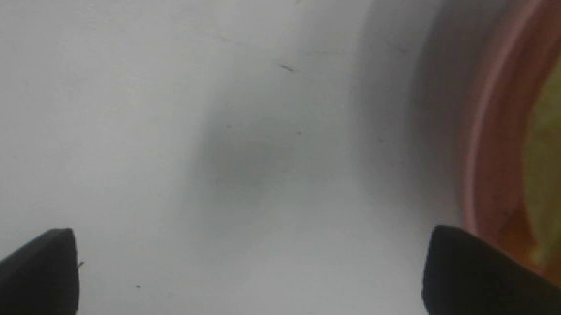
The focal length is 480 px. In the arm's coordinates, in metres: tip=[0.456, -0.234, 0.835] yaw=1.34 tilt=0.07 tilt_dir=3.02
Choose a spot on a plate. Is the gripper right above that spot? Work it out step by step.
Plate: at (483, 146)
Spot straight below the gripper: (248, 154)
Gap right in the image ≈ 0.089 m
Gap up in the image ≈ 0.009 m
Image right, in the arm's axes = (cos(yaw), sin(yaw)) = (cos(1.34), sin(1.34)) = (0.229, 0.973)
Image up, in the arm's axes = (-sin(yaw), cos(yaw)) = (-0.973, 0.229)
Move = gap right × image right + gap up × image up = 0.089 × (0.229, 0.973) + 0.009 × (-0.973, 0.229) = (0.012, 0.089) m
Goal = tip + move = (0.456, -0.234) + (0.012, 0.089) = (0.468, -0.145) m
Distance to move = √(0.012² + 0.089²) = 0.090 m
Lined up (within 0.02 m)? 0.090 ≥ 0.02, so no
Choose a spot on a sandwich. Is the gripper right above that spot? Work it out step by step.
Sandwich: at (544, 150)
Spot straight below the gripper: (248, 154)
Gap right in the image ≈ 0.106 m
Gap up in the image ≈ 0.011 m
Image right, in the arm's axes = (cos(yaw), sin(yaw)) = (cos(1.34), sin(1.34)) = (0.229, 0.973)
Image up, in the arm's axes = (-sin(yaw), cos(yaw)) = (-0.973, 0.229)
Move = gap right × image right + gap up × image up = 0.106 × (0.229, 0.973) + 0.011 × (-0.973, 0.229) = (0.014, 0.106) m
Goal = tip + move = (0.456, -0.234) + (0.014, 0.106) = (0.470, -0.128) m
Distance to move = √(0.014² + 0.106²) = 0.107 m
Lined up (within 0.02 m)? 0.107 ≥ 0.02, so no
